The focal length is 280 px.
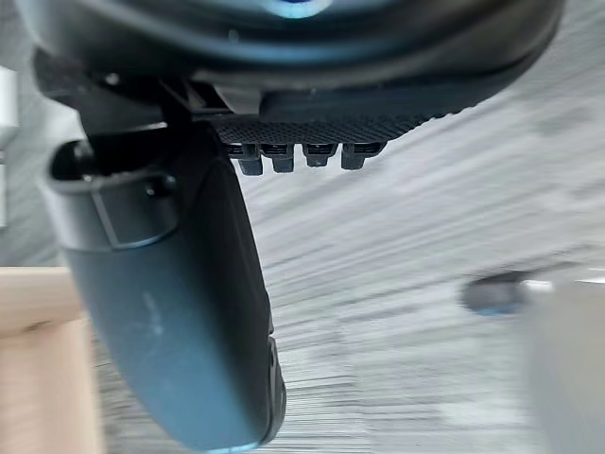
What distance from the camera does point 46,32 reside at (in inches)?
1.69

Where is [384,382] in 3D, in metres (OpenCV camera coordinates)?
(0.163, 0.323, 0.606)

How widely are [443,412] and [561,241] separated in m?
0.380

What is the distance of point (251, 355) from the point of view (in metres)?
0.063

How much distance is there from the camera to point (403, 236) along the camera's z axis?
1.992 ft

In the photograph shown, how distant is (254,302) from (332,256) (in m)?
0.621

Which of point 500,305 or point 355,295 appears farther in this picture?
point 355,295

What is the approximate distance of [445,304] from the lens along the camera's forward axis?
0.560 m

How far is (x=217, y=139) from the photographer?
0.063 meters

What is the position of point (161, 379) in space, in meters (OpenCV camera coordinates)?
(-0.028, 0.029, 0.056)

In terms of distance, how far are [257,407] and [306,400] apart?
723 mm

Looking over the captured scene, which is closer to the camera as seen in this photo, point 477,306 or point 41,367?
point 477,306

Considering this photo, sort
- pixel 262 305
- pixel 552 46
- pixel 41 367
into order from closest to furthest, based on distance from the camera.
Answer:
pixel 262 305, pixel 552 46, pixel 41 367

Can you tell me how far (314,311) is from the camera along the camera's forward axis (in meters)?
0.693

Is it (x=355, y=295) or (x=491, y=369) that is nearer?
(x=491, y=369)

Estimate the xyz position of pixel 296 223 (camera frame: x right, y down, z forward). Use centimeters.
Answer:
(-2.9, -1.7, 73.9)

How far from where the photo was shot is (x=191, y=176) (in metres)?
0.050

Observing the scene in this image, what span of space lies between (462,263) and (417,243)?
0.296 feet

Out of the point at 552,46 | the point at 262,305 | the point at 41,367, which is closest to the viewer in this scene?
the point at 262,305

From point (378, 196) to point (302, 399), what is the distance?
1.705ft

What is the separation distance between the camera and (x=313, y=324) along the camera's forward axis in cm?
69.2

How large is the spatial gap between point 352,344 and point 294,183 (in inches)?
16.49

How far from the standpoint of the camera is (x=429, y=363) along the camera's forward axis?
567mm
